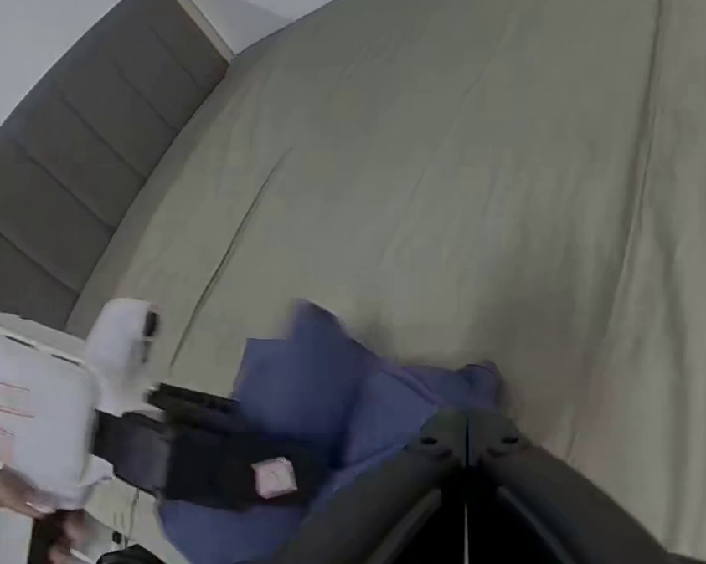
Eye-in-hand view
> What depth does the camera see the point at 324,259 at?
48.4 centimetres.
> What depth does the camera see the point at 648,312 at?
26.1 centimetres.
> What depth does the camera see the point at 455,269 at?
37.7 centimetres.
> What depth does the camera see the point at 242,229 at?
62.6 centimetres.
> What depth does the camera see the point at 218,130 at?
94.0 centimetres.
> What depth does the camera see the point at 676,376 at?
23.3 centimetres.
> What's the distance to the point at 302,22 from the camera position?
109.3 centimetres.
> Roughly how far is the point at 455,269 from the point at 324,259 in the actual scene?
15.5 centimetres.
